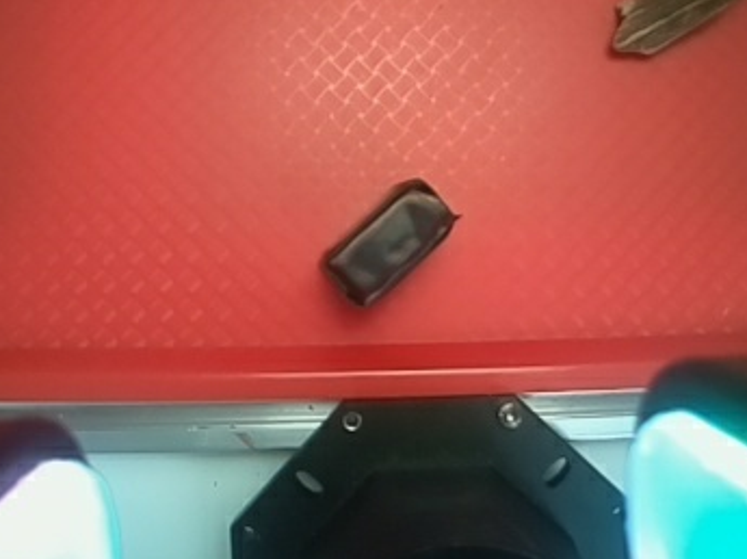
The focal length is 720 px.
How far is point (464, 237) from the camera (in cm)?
28.4
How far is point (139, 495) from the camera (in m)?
0.28
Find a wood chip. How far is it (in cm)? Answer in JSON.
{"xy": [687, 7], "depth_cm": 28.3}
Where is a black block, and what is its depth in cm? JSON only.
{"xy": [388, 239], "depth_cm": 24.0}
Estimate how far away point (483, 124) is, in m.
0.29
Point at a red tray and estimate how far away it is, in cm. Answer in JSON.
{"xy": [354, 362], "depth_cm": 27.3}
